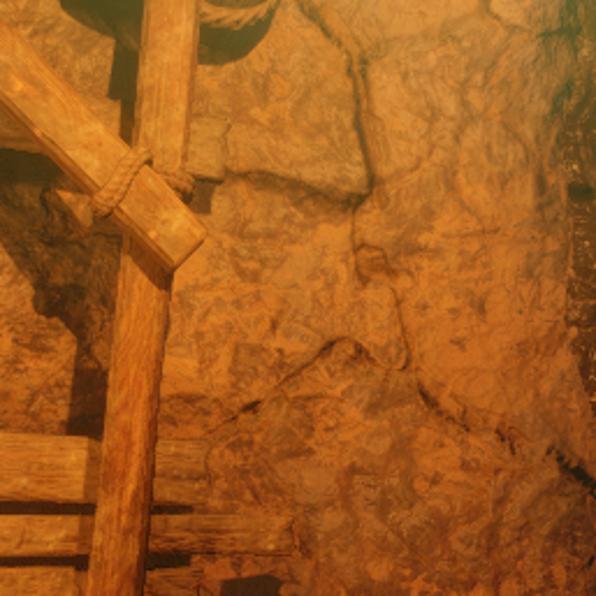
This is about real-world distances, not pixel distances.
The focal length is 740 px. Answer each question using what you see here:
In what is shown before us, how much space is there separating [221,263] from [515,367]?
5.01 ft

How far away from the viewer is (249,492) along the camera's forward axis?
3438 mm

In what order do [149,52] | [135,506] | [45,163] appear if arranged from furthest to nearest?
[45,163], [149,52], [135,506]

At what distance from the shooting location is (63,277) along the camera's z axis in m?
3.29

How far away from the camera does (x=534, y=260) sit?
366 centimetres

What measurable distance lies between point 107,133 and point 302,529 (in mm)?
1979

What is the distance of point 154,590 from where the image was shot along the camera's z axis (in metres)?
2.80

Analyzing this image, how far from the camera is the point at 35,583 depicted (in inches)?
107

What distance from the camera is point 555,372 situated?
3621mm

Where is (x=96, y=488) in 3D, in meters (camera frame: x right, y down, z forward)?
(-0.74, 0.72, 2.81)

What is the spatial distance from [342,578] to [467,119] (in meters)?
2.27

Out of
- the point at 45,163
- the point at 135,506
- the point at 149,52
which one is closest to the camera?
the point at 135,506

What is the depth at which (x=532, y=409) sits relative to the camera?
141 inches

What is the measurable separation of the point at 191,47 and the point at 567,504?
2643 millimetres

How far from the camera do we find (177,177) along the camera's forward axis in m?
2.73

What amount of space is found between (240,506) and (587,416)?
179 cm

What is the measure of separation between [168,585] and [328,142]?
204 centimetres

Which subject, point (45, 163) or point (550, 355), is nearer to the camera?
point (45, 163)

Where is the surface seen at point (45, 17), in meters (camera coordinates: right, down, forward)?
(-0.94, -1.04, 3.06)

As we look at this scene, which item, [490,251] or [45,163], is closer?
[45,163]

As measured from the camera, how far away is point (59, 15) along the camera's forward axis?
3.10 meters

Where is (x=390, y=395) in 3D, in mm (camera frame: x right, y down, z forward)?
(457, 481, 3511)

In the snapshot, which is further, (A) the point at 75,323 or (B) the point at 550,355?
(B) the point at 550,355
